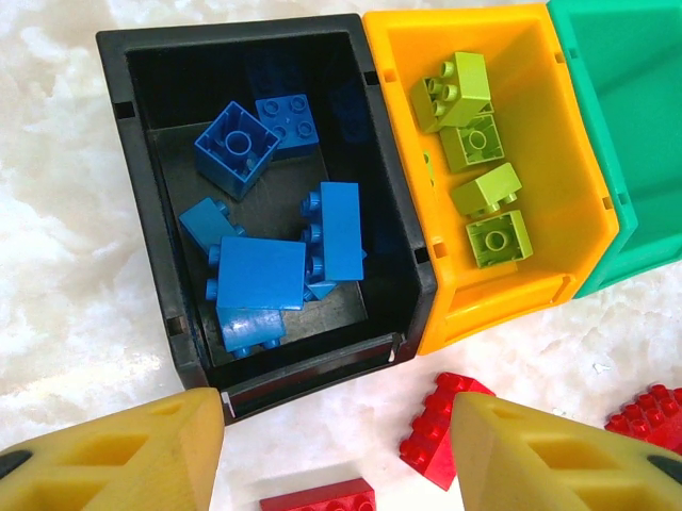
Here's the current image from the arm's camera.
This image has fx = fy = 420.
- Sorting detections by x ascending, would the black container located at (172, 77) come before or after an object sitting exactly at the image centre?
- before
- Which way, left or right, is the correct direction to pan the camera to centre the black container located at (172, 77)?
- left
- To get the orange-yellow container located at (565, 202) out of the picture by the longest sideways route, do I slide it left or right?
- left
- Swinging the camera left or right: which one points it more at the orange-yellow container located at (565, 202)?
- right
